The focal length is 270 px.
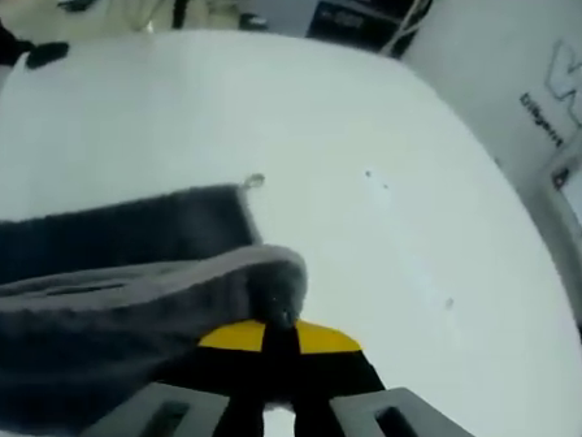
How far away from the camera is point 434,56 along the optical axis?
1.945 meters

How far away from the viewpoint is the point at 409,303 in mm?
303

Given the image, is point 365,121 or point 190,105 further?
point 365,121

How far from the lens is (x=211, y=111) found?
362 mm

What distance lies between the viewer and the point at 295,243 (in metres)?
0.295

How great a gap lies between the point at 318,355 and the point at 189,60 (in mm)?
509

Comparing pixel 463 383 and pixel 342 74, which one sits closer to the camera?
pixel 463 383

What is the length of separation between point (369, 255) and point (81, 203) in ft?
1.090

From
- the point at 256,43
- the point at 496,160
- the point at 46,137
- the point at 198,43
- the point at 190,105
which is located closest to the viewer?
the point at 46,137

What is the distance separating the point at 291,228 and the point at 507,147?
2452 millimetres

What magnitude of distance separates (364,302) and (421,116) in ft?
1.777

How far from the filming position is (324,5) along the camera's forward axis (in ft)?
5.255

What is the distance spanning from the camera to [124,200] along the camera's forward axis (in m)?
0.249

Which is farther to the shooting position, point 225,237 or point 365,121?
point 365,121

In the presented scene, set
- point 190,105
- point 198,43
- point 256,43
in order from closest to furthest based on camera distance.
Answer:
point 190,105 < point 198,43 < point 256,43

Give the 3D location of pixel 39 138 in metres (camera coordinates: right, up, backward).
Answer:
(-0.330, 0.098, -0.236)

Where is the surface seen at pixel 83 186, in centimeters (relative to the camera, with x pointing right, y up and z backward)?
(-22.5, 3.0, -23.7)

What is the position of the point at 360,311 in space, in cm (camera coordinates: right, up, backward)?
(7.5, -10.0, -27.7)

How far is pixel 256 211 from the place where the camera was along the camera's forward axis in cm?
29.9

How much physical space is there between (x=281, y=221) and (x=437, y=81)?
2539 mm

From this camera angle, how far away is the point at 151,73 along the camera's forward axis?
366 millimetres

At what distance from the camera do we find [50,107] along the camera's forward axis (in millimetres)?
263

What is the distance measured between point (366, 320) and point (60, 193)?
0.362 meters
